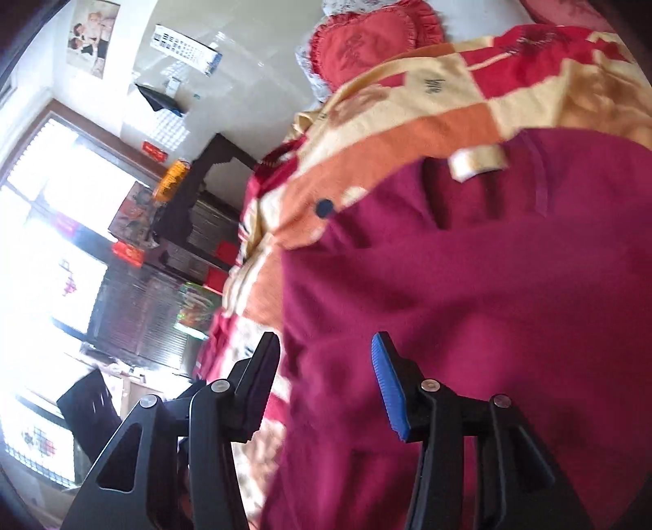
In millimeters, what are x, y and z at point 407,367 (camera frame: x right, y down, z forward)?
(31, 35, 88)

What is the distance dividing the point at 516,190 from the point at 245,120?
5.285ft

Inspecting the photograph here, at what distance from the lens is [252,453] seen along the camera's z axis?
0.797ft

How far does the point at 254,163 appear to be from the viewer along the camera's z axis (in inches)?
64.63

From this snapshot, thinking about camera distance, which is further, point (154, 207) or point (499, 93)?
point (154, 207)

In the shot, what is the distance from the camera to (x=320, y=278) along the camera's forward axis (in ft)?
0.76

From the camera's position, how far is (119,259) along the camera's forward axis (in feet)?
5.26

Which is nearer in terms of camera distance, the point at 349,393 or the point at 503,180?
the point at 503,180

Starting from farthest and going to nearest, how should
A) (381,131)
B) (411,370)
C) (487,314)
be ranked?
(381,131)
(487,314)
(411,370)

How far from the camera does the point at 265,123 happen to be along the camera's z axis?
131.2cm

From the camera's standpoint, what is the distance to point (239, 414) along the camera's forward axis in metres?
0.07

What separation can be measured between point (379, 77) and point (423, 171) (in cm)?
26.2

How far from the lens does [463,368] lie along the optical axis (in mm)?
124

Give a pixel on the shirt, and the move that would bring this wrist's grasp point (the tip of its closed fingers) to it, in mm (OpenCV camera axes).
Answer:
(488, 286), offset (102, -29, 7)

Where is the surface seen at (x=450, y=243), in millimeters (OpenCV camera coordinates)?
(90, -22, 165)

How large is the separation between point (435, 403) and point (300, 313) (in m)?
0.18

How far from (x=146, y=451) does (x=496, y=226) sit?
20.5 centimetres

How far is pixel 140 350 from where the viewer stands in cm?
172.0
